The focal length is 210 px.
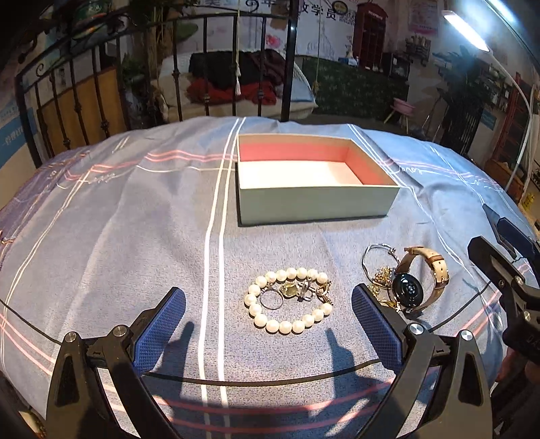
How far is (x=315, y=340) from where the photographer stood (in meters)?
0.134

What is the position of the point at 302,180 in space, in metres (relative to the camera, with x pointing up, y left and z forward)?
(0.069, -0.049, 0.297)

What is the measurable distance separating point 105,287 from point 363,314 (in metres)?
0.210

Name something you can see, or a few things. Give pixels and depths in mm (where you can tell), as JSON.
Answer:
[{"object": "silver bangle", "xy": [377, 260]}, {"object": "open pale box", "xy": [313, 199], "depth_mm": 213}, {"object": "pearl bracelet", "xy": [287, 300]}, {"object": "watch", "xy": [416, 282], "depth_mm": 163}, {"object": "thin ring", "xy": [270, 299]}]

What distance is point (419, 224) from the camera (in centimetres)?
22.7

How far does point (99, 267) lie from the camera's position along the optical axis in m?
0.159

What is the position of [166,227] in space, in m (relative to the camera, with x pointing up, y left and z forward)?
(0.000, 0.111, 0.203)

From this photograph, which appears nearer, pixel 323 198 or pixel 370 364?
pixel 370 364

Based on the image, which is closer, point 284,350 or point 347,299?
point 284,350

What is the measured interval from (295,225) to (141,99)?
7.245 feet

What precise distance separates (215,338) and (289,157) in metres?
0.290

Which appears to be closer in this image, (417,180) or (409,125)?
(417,180)

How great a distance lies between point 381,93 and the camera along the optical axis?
211.2 cm

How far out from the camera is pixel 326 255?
196 millimetres

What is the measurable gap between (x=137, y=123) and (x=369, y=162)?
2004 mm

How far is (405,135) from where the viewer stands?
6.994ft

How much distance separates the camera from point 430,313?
0.138 m

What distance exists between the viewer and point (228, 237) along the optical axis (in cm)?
20.5
